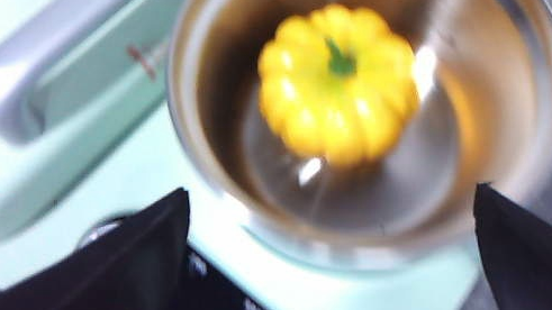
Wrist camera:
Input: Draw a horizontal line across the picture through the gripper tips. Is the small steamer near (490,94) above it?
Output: Yes.
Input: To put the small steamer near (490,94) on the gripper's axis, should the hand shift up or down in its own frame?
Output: Shift down.
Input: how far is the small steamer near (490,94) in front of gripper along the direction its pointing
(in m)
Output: Around 0.116 meters to go.
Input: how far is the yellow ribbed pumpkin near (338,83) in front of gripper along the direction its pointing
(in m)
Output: Around 0.110 meters to go.
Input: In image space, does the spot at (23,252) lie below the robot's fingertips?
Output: Yes.
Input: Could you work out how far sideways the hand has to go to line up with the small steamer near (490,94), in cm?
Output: From here, 7.5 centimeters right.
